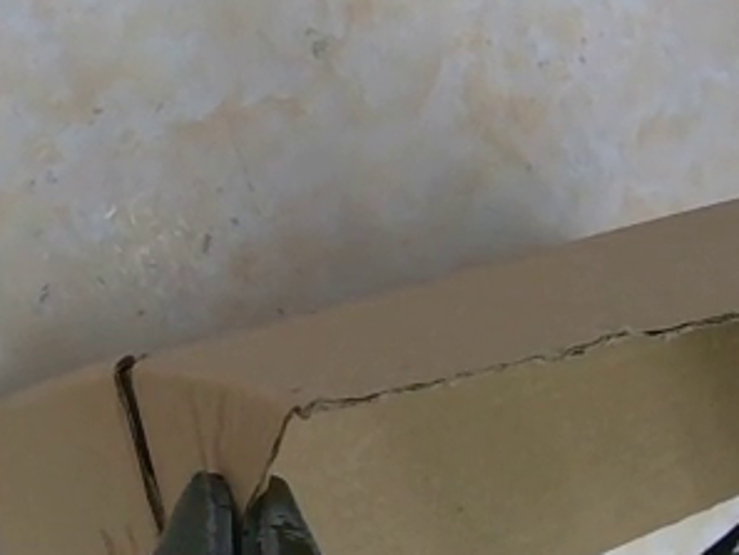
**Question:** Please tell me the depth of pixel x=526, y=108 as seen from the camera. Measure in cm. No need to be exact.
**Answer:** about 45 centimeters

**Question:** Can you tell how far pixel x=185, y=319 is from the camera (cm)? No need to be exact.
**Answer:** about 37 centimeters

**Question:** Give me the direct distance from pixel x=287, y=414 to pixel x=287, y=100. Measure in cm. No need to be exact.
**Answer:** about 27 centimeters

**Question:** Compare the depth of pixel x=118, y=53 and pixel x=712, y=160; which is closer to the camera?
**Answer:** pixel x=118, y=53

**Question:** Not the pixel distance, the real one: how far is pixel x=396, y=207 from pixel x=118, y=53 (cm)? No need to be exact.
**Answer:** about 12 centimeters

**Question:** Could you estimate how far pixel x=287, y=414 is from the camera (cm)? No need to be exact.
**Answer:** about 13 centimeters

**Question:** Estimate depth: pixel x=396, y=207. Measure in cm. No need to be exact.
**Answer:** about 41 centimeters

